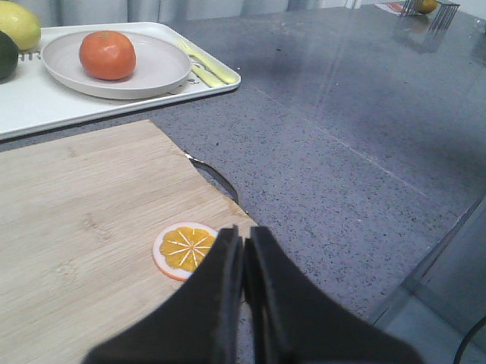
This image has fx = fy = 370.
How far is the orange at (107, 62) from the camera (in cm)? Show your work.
Physical size ≈ 6.3 cm
Edge pixels: (107, 30), (107, 80)
Apparent size = 80 − 30 = 50 px
Depth = focal length × physical size ÷ apparent size = 370 × 6.3 ÷ 50 = 46.6 cm
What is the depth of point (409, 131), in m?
0.567
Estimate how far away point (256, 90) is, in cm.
58.8
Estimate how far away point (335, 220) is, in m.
0.379
